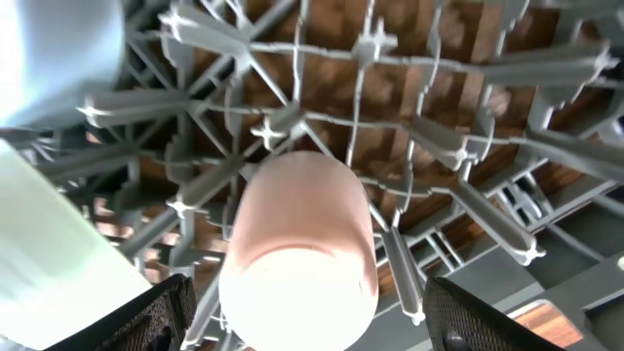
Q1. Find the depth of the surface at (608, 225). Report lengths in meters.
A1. It's about 0.177 meters away.

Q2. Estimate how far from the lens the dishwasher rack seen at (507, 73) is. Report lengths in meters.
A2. 0.160 meters.

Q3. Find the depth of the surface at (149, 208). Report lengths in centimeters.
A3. About 22.6 centimeters from the camera.

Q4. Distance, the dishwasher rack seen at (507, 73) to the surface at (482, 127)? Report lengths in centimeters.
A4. That's roughly 3.2 centimeters.

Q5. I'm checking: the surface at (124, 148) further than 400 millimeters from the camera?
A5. No.

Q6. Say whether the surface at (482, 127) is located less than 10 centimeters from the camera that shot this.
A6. No.

